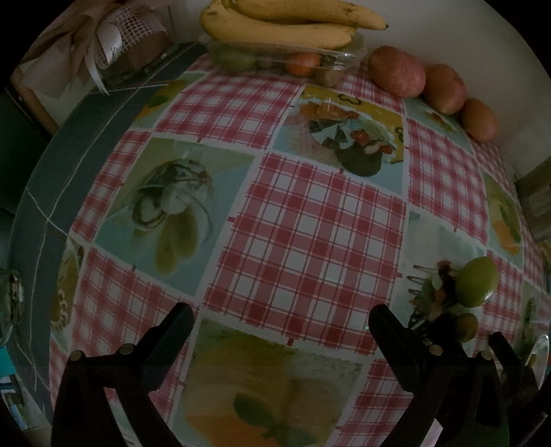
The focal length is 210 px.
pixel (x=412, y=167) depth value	16 cm.
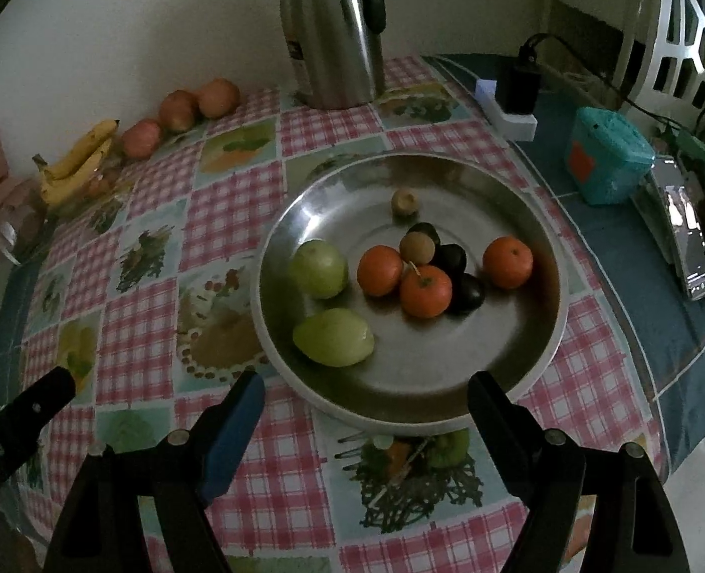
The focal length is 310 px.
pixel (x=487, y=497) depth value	15 cm.
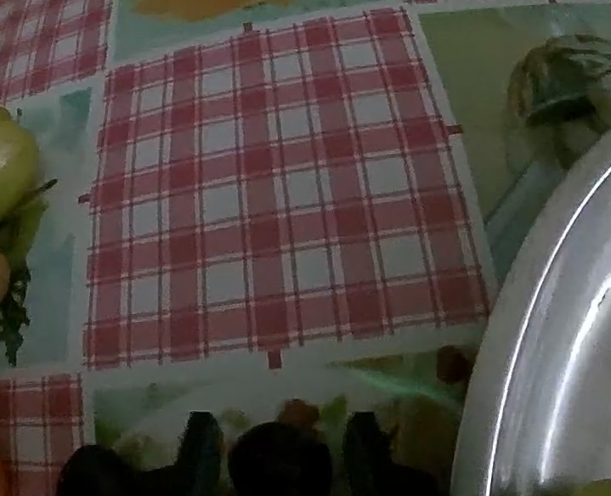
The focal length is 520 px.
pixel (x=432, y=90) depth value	17 cm.
